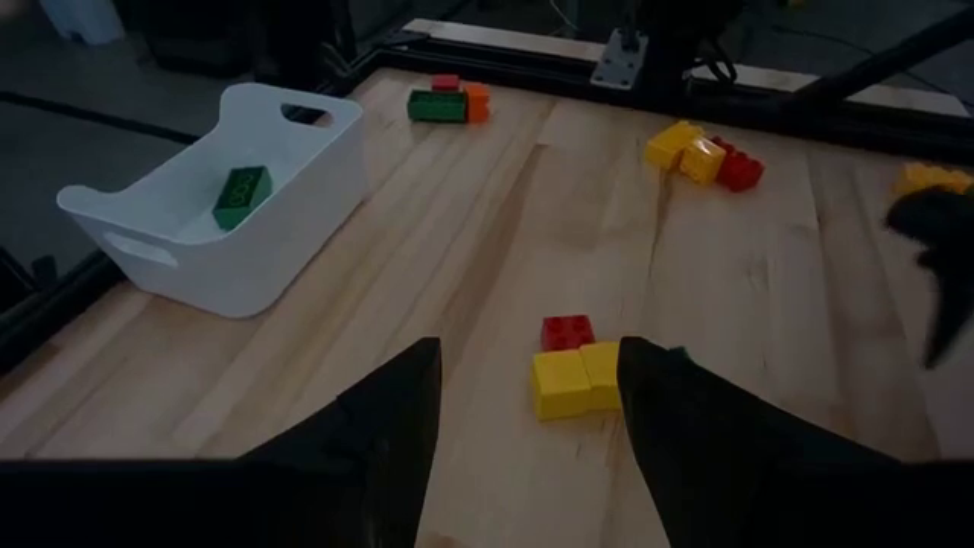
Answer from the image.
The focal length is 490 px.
If the camera were focused on the red block near <566, 329>, would switching to the yellow block near <664, 146> mean focusing nearer? no
To drag the yellow block near <664, 146> away from the centre of the photo, which way should it be pulled, right or left? right
To decrease the gap between the green block near <248, 184> and the yellow block near <664, 146> by moving only the green block near <248, 184>, do I sweep it left or right in the image? right
With left and right reversed by mistake, which of the green block near <248, 184> or the red block near <566, 329> would be picked as 'the one on the left'? the red block
